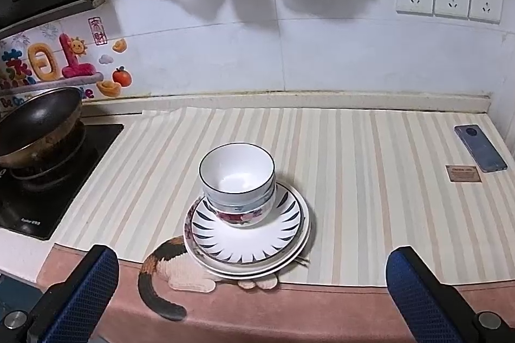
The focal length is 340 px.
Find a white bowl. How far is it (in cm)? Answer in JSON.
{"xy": [236, 173], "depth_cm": 55.6}
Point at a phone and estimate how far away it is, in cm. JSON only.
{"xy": [486, 156], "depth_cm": 61.3}
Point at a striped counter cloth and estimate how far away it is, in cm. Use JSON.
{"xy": [372, 178], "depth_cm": 62.7}
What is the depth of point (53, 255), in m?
0.56
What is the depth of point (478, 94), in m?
0.72
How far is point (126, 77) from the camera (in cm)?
88.3
